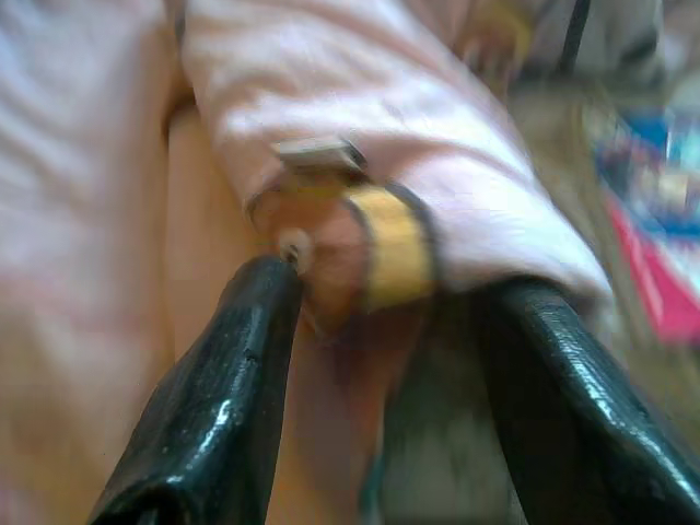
point [9, 45] depth (centimetres): 23.9
d(point [429, 39], point [406, 341]) (centimetres): 13.3
point [189, 61] depth (centimetres): 16.6
farther from viewpoint point [329, 102] vs point [406, 341]: point [329, 102]
depth reading for point [473, 158] (centimetres): 11.6
measured depth of point [429, 39] (centimetres): 18.0
viewer distance to point [555, 182] (centimetres): 24.5
true distance point [9, 45] to point [473, 158] (centimetres): 26.7
